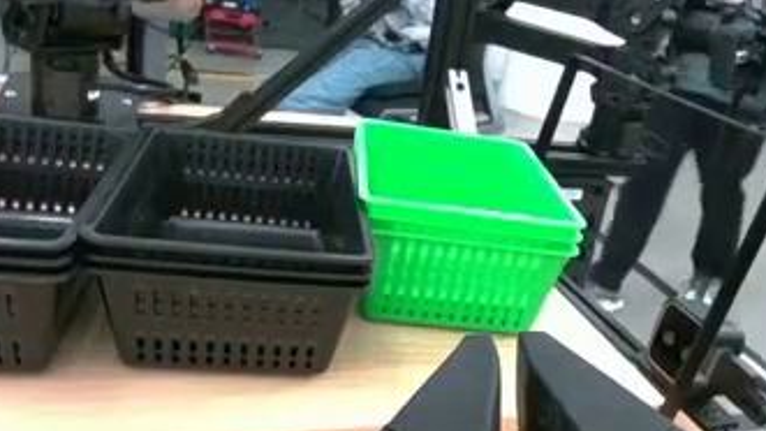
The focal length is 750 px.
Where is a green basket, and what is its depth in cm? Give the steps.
Location: (470, 216)
Edge pixels: (367, 219), (579, 242)
Size in pixels = sqrt((579 - 367)**2 + (242 - 219)**2) = 213 px
True size ~ 10.5 cm
Depth = focal length * true size / size in pixels = 750 * 10.5 / 213 = 37.0 cm
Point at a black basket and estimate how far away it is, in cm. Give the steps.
Location: (188, 320)
Edge pixels: (106, 316), (342, 332)
Size in pixels = sqrt((342 - 106)**2 + (332 - 316)**2) = 237 px
True size ~ 10.0 cm
Depth = focal length * true size / size in pixels = 750 * 10.0 / 237 = 31.6 cm
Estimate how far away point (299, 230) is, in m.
0.457
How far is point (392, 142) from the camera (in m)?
0.484
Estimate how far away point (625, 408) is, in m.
0.079
